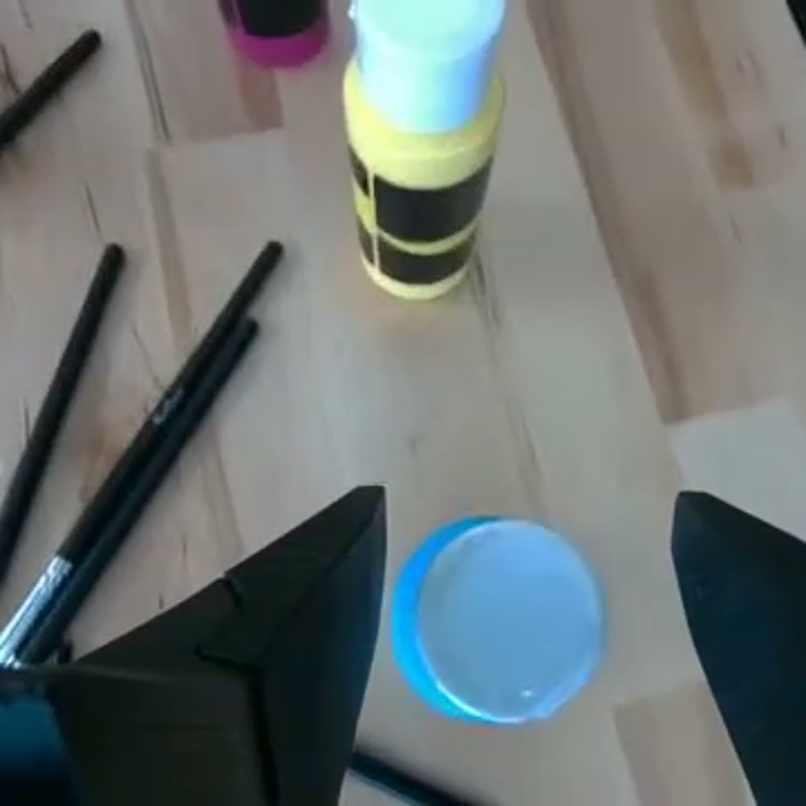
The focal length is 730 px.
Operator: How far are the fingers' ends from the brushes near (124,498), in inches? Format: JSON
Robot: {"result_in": 5.1}
